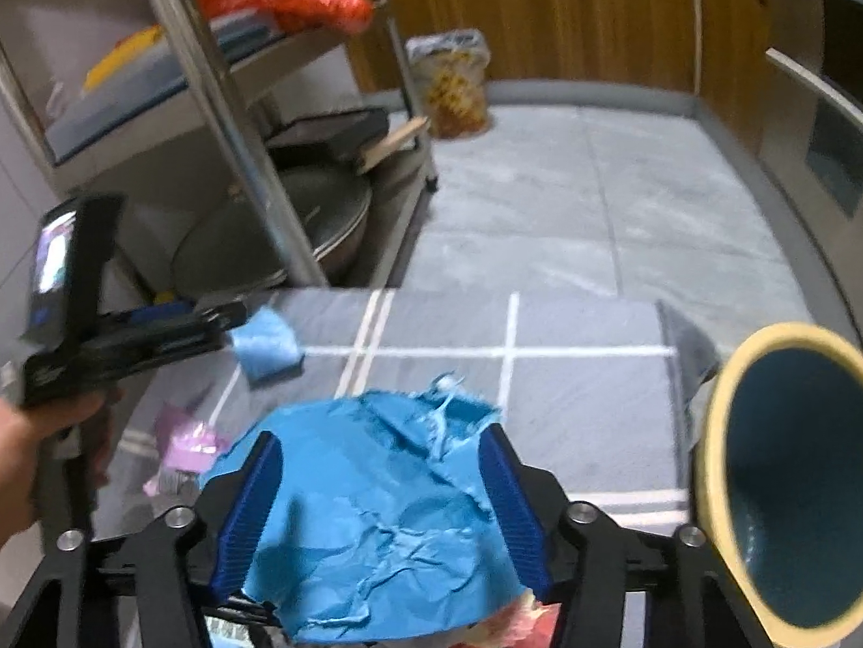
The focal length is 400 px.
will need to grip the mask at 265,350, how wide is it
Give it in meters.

~0.054 m

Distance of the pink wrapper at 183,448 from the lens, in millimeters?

~204 mm

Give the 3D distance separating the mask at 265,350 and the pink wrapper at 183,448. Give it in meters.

~0.138 m

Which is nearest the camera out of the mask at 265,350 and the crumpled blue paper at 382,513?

the crumpled blue paper

